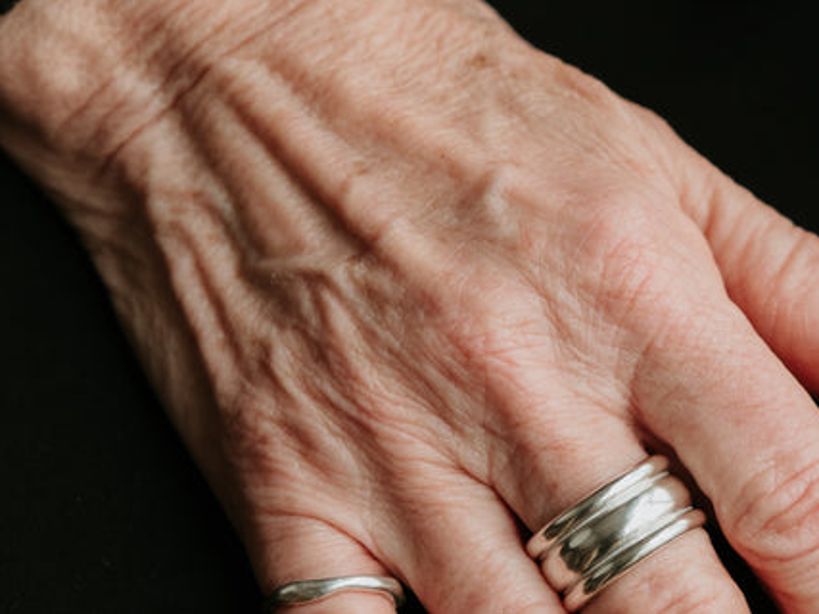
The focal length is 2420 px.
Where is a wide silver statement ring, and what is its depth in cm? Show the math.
Pixel: (612, 530)
Endpoints: (547, 576), (685, 482)
Size in pixels = sqrt((685 - 547)**2 + (576 - 482)**2) = 167 px
Actual size ~ 2.3 cm
Distance from the camera = focal length * actual size / size in pixels = 2420 * 2.3 / 167 = 33.3 cm
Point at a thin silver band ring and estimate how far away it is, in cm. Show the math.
Pixel: (332, 588)
Endpoints: (265, 597), (401, 586)
Size in pixels = sqrt((401 - 265)**2 + (597 - 586)**2) = 136 px
Actual size ~ 1.8 cm
Distance from the camera = focal length * actual size / size in pixels = 2420 * 1.8 / 136 = 32.0 cm
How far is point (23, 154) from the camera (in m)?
0.359
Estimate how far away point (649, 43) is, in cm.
36.0
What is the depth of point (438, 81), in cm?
34.5
